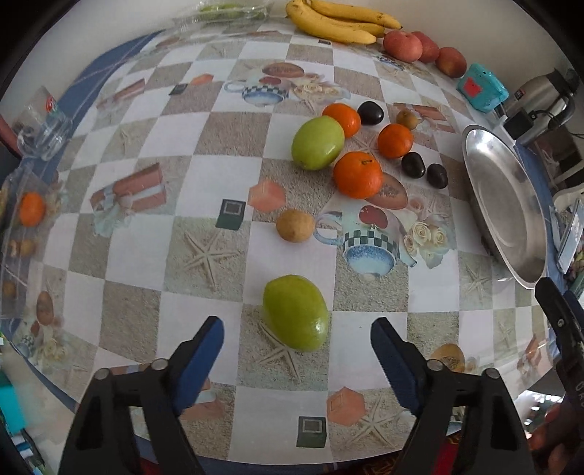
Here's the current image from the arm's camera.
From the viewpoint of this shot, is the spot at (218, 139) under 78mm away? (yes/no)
no
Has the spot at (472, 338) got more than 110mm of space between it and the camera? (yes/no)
yes
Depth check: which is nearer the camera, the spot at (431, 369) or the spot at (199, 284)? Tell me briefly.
I'd say the spot at (431, 369).
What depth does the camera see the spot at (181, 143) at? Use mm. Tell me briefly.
Looks like 176mm.
